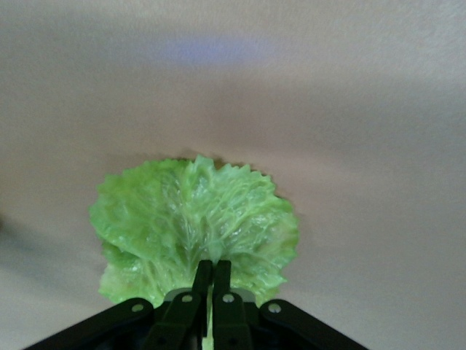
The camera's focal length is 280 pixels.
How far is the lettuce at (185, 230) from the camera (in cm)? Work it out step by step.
Real span ≈ 11.2 cm
Edge pixels: (96, 232), (297, 228)
Span in the image = √((297 - 96)² + (232 - 228)²) = 201 px
Distance = focal length × real span / span in the image = 280 × 11.2 / 201 = 15.6 cm
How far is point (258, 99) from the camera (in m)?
0.130
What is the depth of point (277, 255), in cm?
15.3
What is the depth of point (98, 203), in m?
0.156
